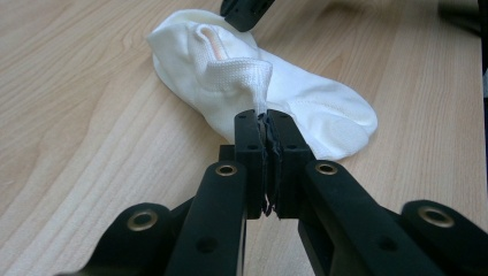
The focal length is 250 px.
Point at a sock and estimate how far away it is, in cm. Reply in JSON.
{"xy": [229, 77], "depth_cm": 12.2}
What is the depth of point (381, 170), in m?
0.163
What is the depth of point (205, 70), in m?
0.134
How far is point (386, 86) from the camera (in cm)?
20.7
